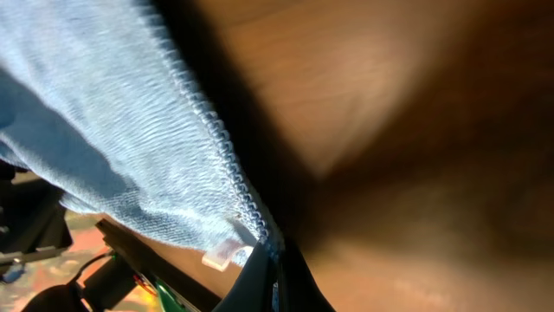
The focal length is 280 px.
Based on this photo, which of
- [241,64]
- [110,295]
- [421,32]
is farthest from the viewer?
[110,295]

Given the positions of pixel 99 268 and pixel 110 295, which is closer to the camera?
pixel 110 295

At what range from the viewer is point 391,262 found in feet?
0.261

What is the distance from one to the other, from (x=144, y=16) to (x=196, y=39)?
20 millimetres

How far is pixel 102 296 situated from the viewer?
1.348 ft

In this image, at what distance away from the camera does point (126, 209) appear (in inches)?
6.48

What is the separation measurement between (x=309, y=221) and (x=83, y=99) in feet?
0.416

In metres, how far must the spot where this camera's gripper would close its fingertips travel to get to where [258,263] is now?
0.024

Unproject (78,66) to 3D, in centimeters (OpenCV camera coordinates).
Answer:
(-8.8, -4.0, 12.5)

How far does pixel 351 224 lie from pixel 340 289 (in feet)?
0.142

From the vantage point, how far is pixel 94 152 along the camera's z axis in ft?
0.545

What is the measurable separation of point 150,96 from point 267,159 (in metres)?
0.052

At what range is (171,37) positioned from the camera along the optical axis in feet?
0.264

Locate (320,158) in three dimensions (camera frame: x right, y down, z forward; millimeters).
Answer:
(12, 1, 72)

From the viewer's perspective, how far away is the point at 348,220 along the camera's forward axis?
3.16 inches

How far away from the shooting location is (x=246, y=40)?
0.211 ft

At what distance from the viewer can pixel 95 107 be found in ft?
0.447

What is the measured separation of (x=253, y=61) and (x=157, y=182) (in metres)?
0.093

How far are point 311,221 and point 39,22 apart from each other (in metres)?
0.146

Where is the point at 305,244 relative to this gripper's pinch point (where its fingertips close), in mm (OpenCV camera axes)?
(12, -2, 8)

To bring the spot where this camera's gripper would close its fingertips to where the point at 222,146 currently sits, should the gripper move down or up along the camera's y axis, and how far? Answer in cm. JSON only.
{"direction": "up", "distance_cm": 3.7}

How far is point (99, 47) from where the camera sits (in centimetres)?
10.6

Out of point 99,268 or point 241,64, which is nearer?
point 241,64

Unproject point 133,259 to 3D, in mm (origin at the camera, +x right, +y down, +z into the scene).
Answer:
(-209, 155, 413)

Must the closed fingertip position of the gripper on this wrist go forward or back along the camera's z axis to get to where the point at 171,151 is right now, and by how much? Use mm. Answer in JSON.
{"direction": "forward", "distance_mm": 19}

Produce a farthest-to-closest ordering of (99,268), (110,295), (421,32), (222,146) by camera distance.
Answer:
(99,268)
(110,295)
(222,146)
(421,32)

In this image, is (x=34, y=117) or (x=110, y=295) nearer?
(x=34, y=117)
